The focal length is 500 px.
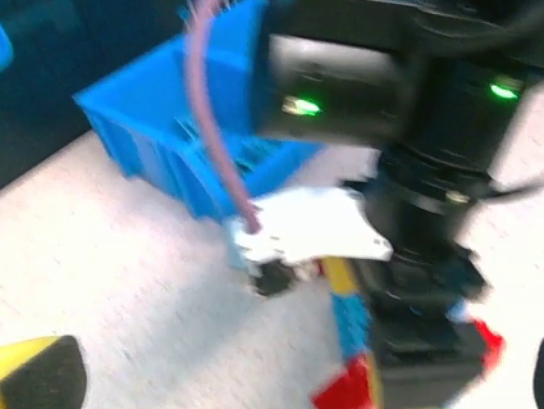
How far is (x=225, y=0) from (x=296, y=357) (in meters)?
0.646

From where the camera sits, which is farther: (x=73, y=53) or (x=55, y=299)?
(x=73, y=53)

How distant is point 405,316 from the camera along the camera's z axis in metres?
0.243

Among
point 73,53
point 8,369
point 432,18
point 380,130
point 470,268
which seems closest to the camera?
point 8,369

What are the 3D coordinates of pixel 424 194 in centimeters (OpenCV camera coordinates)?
(7.2, -0.5, 23.1)

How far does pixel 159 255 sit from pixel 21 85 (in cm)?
31.5

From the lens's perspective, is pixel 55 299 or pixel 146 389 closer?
pixel 146 389

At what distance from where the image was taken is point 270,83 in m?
0.187

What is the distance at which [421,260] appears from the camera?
25.3 centimetres

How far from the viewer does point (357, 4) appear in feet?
0.582

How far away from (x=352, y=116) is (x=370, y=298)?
0.311ft

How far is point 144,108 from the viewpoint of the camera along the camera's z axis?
2.106 feet

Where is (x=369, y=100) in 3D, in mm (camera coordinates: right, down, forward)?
(39, -41, 194)

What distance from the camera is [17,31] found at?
627 mm

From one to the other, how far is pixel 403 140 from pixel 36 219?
52.5cm

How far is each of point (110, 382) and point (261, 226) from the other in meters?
0.277

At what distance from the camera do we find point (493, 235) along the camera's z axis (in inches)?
18.45

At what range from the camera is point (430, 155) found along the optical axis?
0.222m

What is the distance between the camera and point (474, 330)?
0.844 ft

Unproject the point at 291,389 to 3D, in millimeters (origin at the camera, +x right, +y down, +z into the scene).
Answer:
(16, 147, 403)

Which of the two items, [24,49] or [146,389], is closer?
[146,389]

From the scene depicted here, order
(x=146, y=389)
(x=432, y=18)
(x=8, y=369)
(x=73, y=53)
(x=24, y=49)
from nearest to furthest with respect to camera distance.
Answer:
1. (x=8, y=369)
2. (x=432, y=18)
3. (x=146, y=389)
4. (x=24, y=49)
5. (x=73, y=53)

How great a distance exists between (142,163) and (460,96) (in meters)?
0.446
